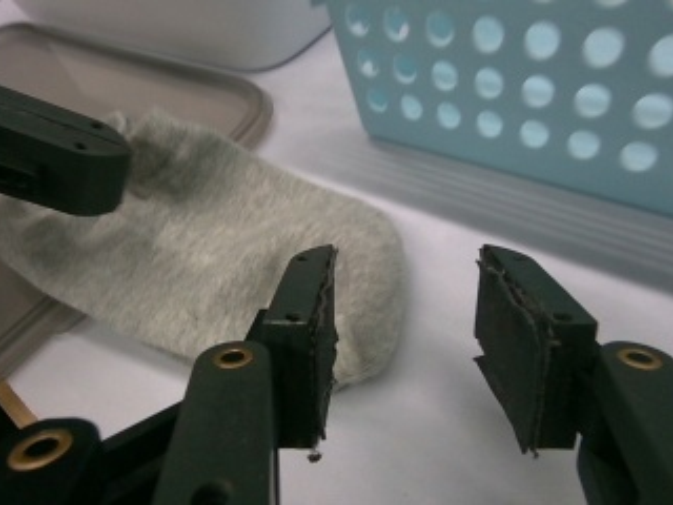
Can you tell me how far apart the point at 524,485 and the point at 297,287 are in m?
0.071

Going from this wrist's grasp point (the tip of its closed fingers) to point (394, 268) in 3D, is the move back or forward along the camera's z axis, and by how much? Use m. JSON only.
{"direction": "forward", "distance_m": 0.032}

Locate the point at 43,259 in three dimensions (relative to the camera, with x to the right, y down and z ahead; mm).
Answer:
(-105, 3, 171)

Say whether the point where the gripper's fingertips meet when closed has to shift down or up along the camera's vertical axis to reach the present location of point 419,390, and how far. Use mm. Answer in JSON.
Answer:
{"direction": "down", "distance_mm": 30}

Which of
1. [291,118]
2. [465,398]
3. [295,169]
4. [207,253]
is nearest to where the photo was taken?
[465,398]

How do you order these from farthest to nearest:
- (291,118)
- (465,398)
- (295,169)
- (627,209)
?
(291,118) → (295,169) → (627,209) → (465,398)

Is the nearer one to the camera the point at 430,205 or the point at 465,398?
the point at 465,398

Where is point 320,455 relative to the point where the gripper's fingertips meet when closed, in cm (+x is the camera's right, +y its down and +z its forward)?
(-2.0, 4.5, 0.6)

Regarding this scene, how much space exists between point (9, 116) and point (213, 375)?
0.351 ft

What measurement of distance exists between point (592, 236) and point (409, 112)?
7.6 centimetres

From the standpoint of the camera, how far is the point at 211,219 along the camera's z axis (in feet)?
0.572

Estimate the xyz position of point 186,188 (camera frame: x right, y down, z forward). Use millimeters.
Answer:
(-57, -25, 180)

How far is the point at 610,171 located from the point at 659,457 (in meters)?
0.108

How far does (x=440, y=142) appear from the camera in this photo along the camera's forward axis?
6.58 inches

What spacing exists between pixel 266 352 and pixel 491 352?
53 mm

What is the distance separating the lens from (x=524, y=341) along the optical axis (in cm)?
7.6

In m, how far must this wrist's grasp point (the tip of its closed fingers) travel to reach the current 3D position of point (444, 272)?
0.036

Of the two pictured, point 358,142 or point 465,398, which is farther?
point 358,142

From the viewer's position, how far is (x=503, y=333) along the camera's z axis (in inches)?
3.39

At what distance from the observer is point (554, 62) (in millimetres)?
118

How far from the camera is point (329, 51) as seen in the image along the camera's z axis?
0.816 feet

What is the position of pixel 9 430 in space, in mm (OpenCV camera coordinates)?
(-101, 55, 148)

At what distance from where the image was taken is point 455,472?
107 millimetres

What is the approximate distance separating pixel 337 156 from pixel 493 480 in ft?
0.436

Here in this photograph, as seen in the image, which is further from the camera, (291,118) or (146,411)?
(291,118)

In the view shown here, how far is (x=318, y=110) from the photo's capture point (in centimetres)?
21.6

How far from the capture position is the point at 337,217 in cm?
16.0
